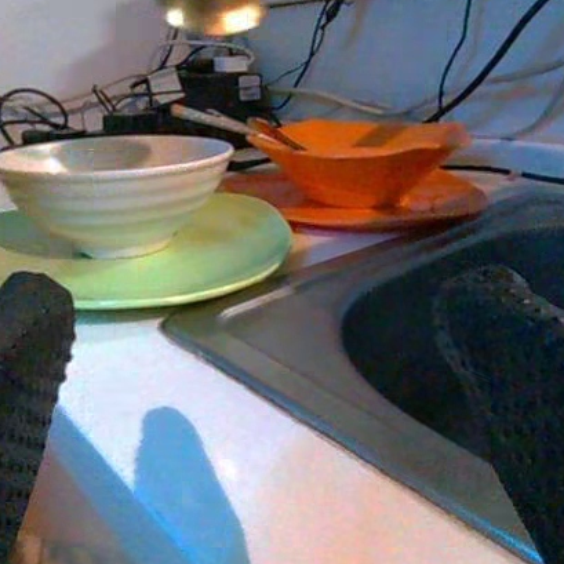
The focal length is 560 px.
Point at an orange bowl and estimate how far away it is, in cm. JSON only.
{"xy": [386, 167], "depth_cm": 41.5}
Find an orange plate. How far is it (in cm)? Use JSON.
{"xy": [444, 197], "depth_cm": 46.7}
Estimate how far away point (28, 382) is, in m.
0.077
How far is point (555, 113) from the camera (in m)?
0.534
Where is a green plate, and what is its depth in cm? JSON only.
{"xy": [233, 243], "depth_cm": 36.1}
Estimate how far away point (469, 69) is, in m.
0.574
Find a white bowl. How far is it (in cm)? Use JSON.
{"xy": [117, 195], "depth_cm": 30.3}
